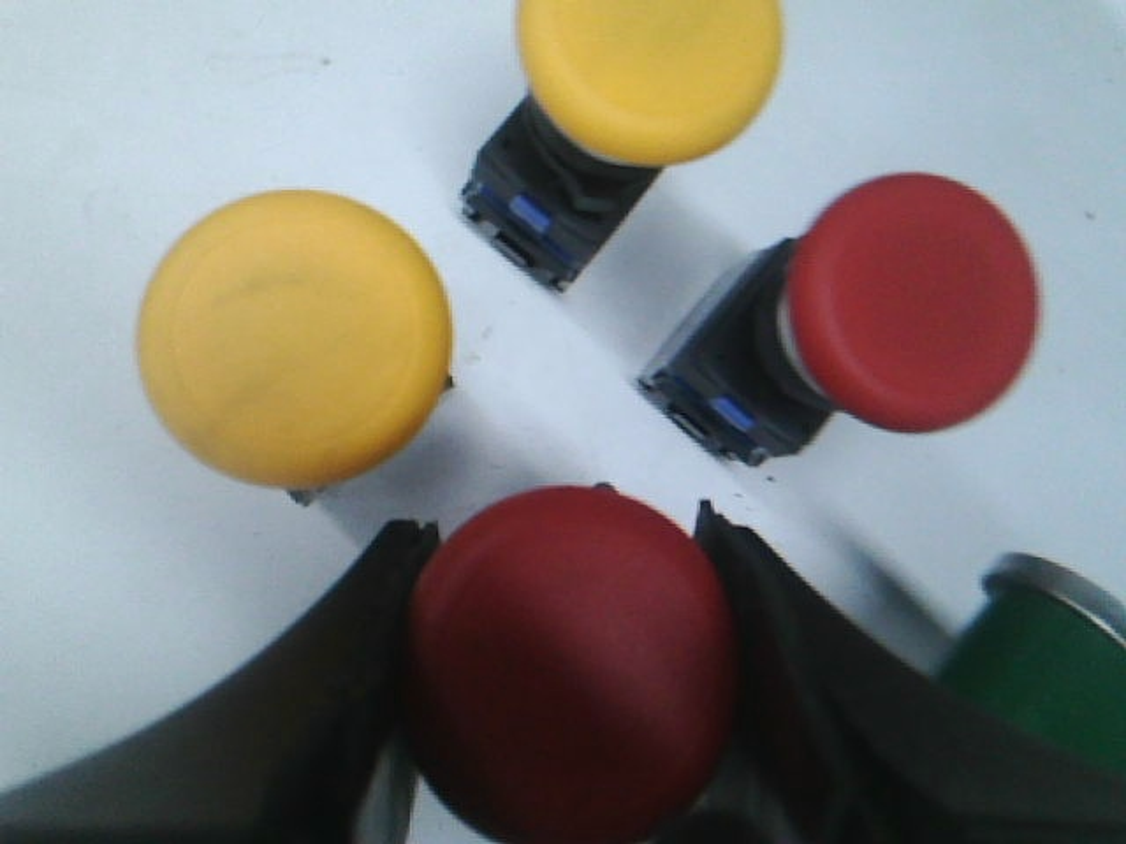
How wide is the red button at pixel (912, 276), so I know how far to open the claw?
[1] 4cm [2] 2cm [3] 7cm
[1] 4cm
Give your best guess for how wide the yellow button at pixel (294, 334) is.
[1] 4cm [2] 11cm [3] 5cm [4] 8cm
[1] 4cm
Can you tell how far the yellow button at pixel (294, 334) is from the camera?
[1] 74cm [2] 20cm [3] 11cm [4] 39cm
[3] 11cm
